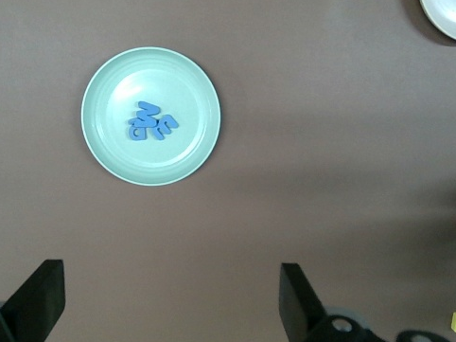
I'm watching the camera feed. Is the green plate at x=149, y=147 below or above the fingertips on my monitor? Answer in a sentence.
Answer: The green plate at x=149, y=147 appears above the fingertips in the frame.
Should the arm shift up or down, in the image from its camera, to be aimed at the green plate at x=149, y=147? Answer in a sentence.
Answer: In image space, the end effector points at the green plate after moving up.
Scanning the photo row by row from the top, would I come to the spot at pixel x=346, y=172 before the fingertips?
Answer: Yes.
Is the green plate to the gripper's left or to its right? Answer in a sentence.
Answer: To bring the tool in line with the green plate, nudge it left.
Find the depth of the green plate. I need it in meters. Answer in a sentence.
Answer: The distance from the camera to the green plate is 0.555 m.
